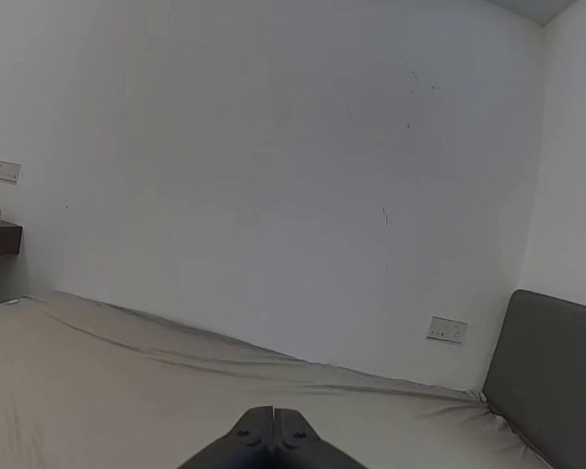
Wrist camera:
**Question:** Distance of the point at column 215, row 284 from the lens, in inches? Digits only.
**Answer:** 57.4

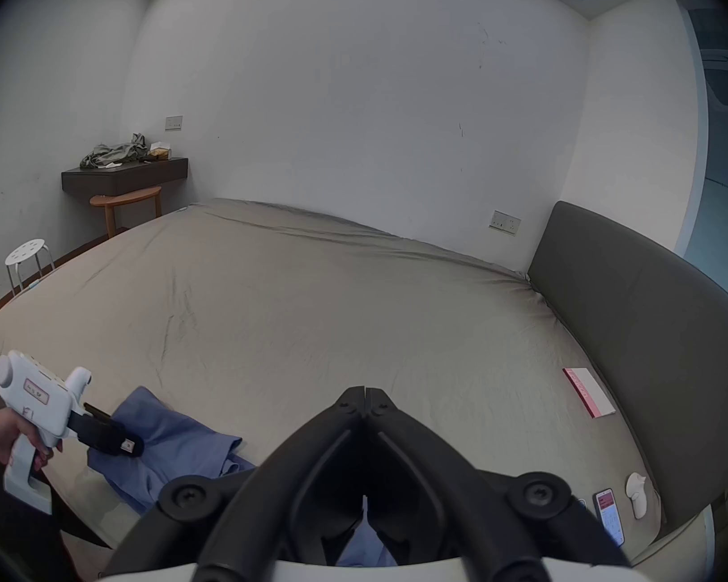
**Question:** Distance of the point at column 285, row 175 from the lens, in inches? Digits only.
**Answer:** 50.8

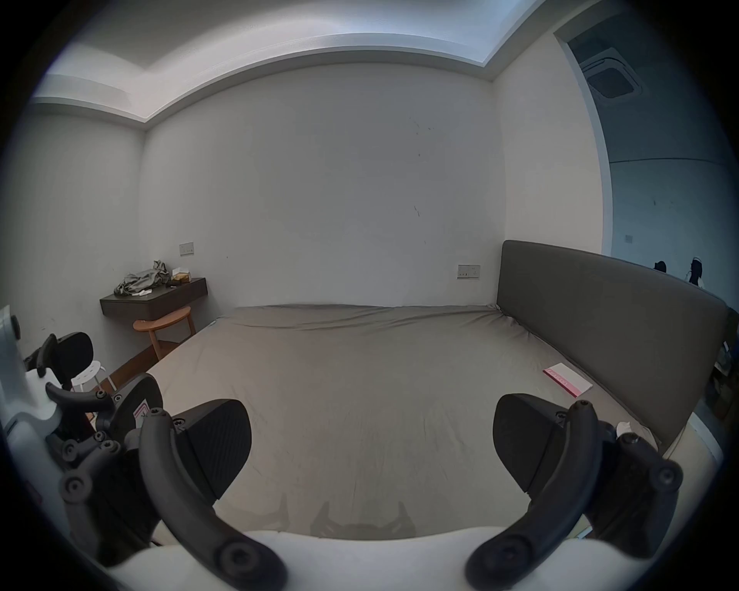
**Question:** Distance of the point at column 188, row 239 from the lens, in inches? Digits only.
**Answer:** 53.1

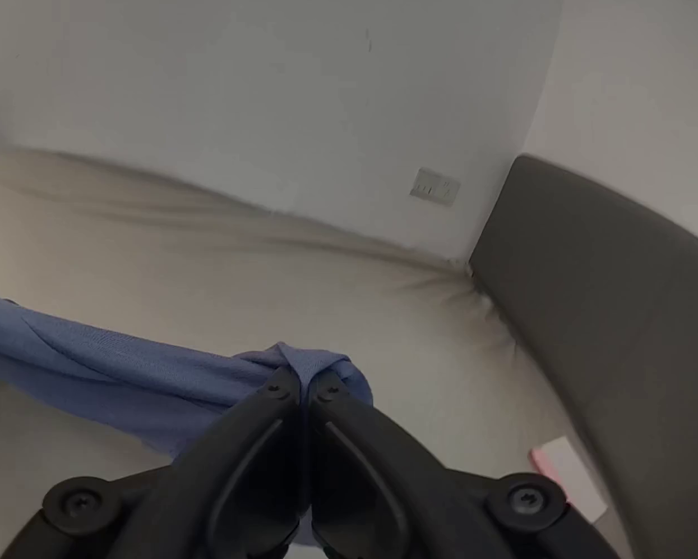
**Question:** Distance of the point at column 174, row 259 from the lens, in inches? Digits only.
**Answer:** 24.7

